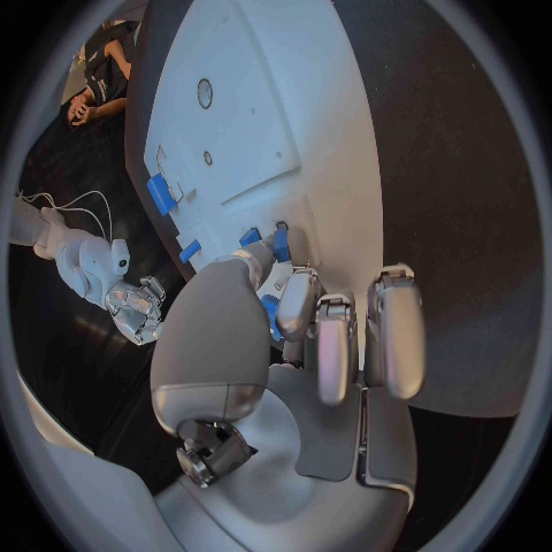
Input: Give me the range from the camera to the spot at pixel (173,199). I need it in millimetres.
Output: 217 mm
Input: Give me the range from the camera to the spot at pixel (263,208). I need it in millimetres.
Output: 129 mm
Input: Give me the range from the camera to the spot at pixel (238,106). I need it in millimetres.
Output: 84 mm
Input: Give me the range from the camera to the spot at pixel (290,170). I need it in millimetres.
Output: 102 mm
